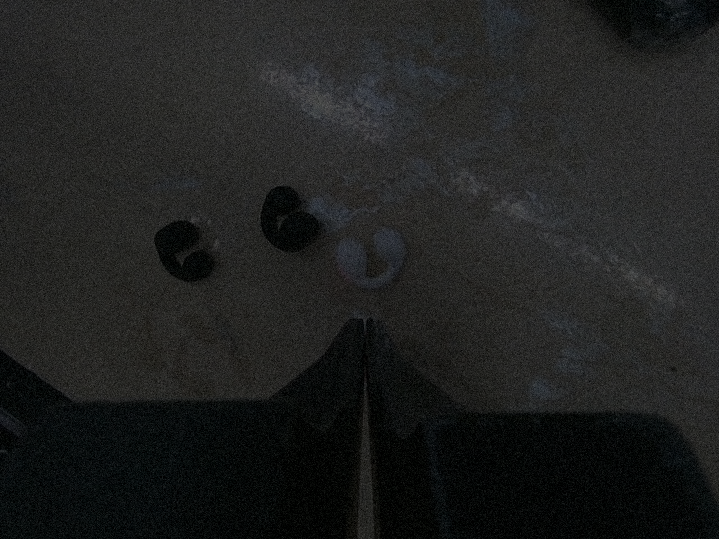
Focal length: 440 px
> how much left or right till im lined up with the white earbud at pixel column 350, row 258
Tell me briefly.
That's 6 mm left.
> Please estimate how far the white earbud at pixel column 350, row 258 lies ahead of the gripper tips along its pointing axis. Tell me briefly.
About 36 mm, forward only.
